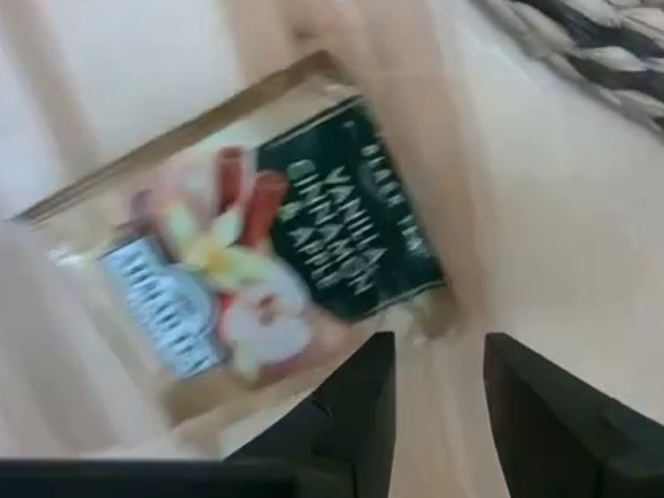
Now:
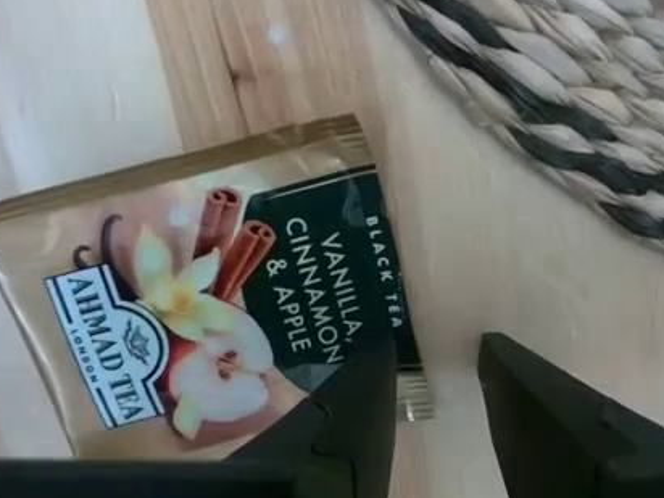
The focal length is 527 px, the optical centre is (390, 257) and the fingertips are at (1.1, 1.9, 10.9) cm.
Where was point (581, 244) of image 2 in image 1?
[637, 160]
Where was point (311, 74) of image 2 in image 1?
[374, 24]
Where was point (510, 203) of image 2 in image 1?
[568, 127]
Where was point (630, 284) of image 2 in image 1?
out of view
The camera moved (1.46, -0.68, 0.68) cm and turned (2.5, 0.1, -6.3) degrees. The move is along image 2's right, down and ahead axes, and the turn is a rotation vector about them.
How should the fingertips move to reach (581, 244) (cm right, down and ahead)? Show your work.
In image 1: (637, 160)
Lens distortion: small
With the camera's turn undone = (637, 160) rotated by (-2.5, -0.1, 6.3) degrees = (642, 211)
Shift in x = 642 - 581 = 61 px
Pixels from centre = 642 - 390 = 252 px
Depth = (focal length × move right - pixels from centre × move ahead) / shift = (527 × 1.46 - 252 × 0.68) / 61 = (769.42 - 171.36) / 61 = 598.06 / 61 = 9.8 cm
Right of the camera = (x - centre x) × depth / focal length = (581 - 390) × 9.8 / 527 = 3.6 cm
Down from the camera = (y - centre y) × depth / focal length = (244 - 257) × 9.8 / 527 = -0.2 cm
Offset = (right, down, depth) - fingertips = (3.6, -0.2, 9.8) - (1.1, 1.9, 10.9) = (2.5, -2.1, -1.1) cm
Is that point where the fingertips would close? no
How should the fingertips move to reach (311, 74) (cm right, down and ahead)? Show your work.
In image 1: (374, 24)
Lens distortion: small
With the camera's turn undone = (374, 24) rotated by (-2.5, -0.1, 6.3) degrees = (397, 51)
Shift in x = 397 - 311 = 86 px
Pixels from centre = 397 - 390 = 7 px
Depth = (focal length × move right - pixels from centre × move ahead) / shift = (527 × 1.46 - 7 × 0.68) / 86 = (769.42 - 4.76) / 86 = 764.66 / 86 = 8.9 cm
Right of the camera = (x - centre x) × depth / focal length = (311 - 390) × 8.9 / 527 = -1.3 cm
Down from the camera = (y - centre y) × depth / focal length = (74 - 257) × 8.9 / 527 = -3.1 cm
Offset = (right, down, depth) - fingertips = (-1.3, -3.1, 8.9) - (1.1, 1.9, 10.9) = (-2.4, -5.0, -2.0) cm
Is that point where the fingertips would close? no
